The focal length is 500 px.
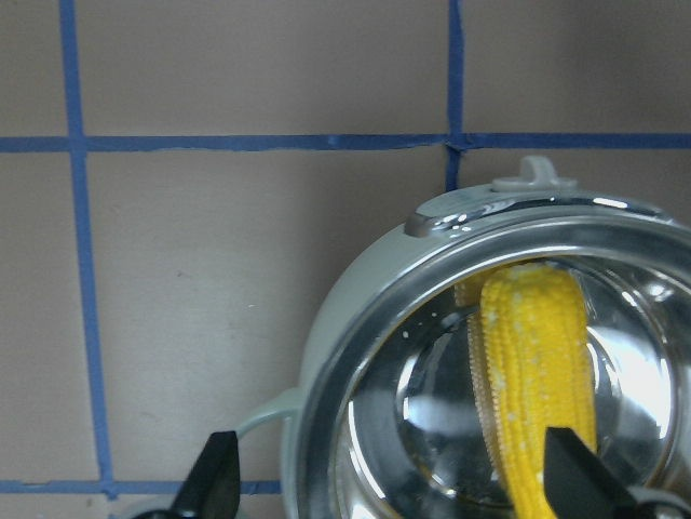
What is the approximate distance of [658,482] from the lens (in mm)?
295

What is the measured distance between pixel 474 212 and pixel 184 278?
0.678 feet

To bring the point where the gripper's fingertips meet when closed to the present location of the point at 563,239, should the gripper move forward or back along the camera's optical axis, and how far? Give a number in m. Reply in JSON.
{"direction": "forward", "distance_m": 0.042}

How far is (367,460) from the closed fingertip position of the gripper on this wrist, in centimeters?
14.5

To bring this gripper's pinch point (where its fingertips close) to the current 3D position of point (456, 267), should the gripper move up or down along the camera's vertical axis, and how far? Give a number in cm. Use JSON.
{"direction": "up", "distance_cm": 5.5}

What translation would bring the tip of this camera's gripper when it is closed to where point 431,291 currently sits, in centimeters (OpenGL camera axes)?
(2.2, 4.5, -4.5)

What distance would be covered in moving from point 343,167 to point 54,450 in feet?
0.92

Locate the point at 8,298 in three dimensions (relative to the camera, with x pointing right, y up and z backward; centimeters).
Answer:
(-23.0, -2.5, -33.7)

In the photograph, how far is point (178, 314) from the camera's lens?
1.106 ft

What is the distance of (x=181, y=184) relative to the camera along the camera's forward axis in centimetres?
32.7

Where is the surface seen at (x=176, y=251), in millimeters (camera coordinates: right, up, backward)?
(-114, 7, -332)

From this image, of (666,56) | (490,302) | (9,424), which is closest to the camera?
(490,302)

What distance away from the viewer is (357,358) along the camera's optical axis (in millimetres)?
208

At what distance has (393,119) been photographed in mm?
321

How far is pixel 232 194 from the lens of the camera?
0.33 m

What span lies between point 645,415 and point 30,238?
404 mm

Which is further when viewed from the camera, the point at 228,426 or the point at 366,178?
the point at 228,426

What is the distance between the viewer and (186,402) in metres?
0.34

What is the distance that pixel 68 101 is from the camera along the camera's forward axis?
32.1cm

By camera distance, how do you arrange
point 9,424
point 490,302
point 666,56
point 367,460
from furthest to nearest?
1. point 9,424
2. point 666,56
3. point 367,460
4. point 490,302

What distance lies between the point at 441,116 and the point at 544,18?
87 millimetres

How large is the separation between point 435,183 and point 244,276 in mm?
140

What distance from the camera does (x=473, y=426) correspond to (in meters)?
0.31

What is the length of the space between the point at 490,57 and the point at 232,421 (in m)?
0.29

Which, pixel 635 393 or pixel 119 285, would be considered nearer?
pixel 635 393

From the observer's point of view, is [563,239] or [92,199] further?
[92,199]

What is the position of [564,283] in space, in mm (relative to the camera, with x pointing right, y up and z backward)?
(103, -11, -240)
